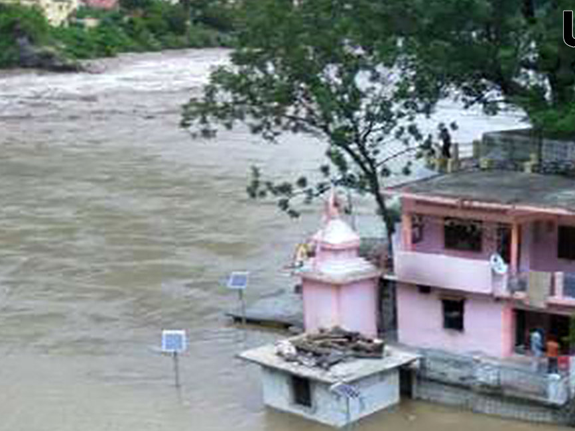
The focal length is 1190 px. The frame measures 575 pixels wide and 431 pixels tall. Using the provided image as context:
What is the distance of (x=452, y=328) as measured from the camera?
23.0 metres

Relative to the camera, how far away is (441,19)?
2679 centimetres

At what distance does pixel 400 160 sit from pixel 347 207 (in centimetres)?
1283

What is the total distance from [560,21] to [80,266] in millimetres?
15886

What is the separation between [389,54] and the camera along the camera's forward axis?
26274mm

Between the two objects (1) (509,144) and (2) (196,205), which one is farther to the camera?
(2) (196,205)

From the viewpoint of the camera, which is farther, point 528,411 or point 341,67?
point 341,67

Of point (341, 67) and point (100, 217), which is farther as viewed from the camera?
point (100, 217)

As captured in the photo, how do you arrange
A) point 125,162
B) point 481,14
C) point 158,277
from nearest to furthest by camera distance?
point 481,14
point 158,277
point 125,162

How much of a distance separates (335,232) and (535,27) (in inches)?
270

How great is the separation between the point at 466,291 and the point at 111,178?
29712 mm

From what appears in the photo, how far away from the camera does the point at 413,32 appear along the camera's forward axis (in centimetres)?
2766

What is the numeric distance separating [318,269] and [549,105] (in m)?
6.89

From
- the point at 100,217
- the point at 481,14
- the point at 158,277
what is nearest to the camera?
the point at 481,14

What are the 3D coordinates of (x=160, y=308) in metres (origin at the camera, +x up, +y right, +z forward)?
(-2.37, -3.23, 30.13)

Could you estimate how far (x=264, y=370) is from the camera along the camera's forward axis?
2221 centimetres

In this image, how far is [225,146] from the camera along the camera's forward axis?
191 ft

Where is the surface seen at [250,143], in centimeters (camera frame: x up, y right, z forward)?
(359, -185, 5921)

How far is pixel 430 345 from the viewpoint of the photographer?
23385mm

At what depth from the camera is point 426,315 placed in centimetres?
2329

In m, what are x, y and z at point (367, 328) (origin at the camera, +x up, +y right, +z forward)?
(-2.26, 1.61, 23.80)

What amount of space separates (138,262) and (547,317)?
49.3ft

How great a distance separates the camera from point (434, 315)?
76.0ft
